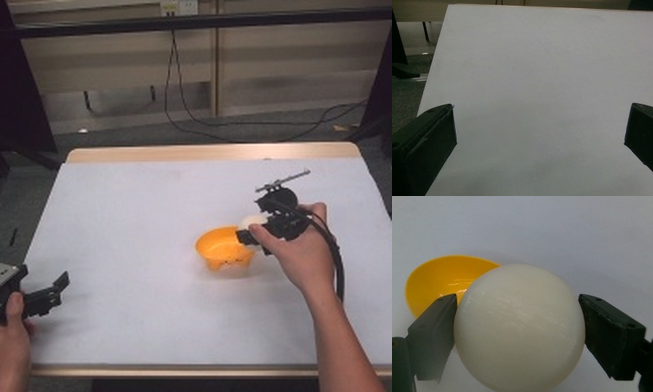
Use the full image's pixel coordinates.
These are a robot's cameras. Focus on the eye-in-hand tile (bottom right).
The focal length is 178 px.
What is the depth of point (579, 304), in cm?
8.9
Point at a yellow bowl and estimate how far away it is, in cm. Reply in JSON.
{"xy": [440, 280], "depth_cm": 17.9}
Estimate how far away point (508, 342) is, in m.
0.077
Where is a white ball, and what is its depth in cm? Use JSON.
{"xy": [518, 328], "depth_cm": 7.7}
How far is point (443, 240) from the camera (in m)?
0.244
